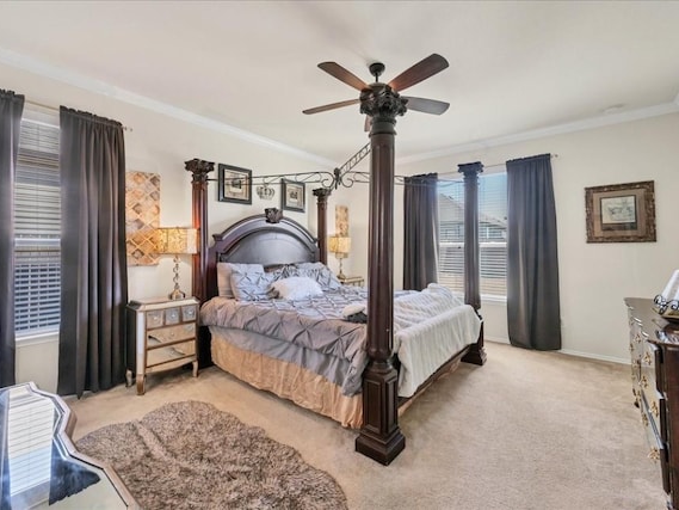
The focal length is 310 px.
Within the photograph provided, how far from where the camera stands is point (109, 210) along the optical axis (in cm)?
276

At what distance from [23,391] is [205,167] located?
236 cm

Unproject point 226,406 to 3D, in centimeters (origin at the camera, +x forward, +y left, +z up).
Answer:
(253, 94, -125)

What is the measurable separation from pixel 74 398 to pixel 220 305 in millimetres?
1373

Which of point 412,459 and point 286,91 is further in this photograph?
point 286,91

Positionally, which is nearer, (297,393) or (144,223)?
(297,393)

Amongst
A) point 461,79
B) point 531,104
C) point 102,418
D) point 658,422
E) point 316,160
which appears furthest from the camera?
point 316,160

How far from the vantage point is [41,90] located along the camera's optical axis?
252 cm

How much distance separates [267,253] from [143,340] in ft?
5.82

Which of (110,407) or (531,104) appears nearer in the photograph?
(110,407)

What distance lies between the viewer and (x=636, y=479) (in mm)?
1756

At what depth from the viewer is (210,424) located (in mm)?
2229

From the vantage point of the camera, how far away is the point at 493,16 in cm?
198

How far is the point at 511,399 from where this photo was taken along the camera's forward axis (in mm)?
2689

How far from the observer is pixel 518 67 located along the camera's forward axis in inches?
101

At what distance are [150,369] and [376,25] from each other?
329cm

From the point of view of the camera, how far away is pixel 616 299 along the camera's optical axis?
3612mm

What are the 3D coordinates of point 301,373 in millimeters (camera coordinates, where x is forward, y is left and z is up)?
(2451, 305, -942)

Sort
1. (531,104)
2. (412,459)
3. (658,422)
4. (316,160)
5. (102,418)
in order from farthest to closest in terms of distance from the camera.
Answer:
(316,160) → (531,104) → (102,418) → (412,459) → (658,422)

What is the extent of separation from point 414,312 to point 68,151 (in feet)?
10.8

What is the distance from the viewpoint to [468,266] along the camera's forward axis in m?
3.66

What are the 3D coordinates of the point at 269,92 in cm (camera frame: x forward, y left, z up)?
(294, 68, 155)

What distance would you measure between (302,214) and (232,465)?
3.64 meters
